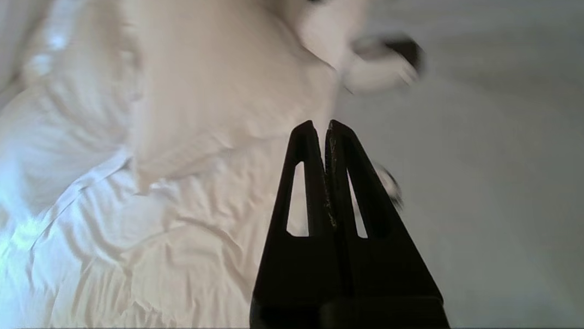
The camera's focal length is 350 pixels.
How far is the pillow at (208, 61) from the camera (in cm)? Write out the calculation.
Actual span ≈ 31.1 cm
Endpoints: (141, 68), (296, 53)
Span in pixels = √((296 - 141)² + (68 - 53)²) = 156 px
Distance from the camera = focal length × actual span / span in pixels = 350 × 31.1 / 156 = 69.8 cm
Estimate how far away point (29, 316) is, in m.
0.910
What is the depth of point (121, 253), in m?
0.820
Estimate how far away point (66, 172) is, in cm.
94.1
